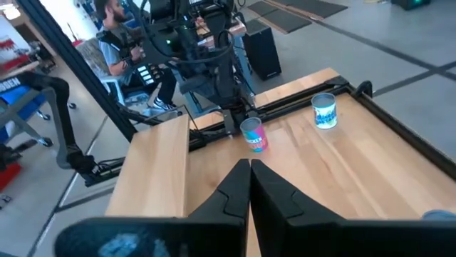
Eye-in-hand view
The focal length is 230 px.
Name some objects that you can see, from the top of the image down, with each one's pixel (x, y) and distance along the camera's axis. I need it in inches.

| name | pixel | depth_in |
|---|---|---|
| black floor mat | [286, 22] | 158.1 |
| black computer tower | [258, 43] | 100.3 |
| wooden board | [313, 80] | 35.3 |
| blue lid | [322, 100] | 26.1 |
| blue and white can | [323, 105] | 25.4 |
| wooden board | [358, 168] | 21.5 |
| wooden board | [151, 182] | 21.4 |

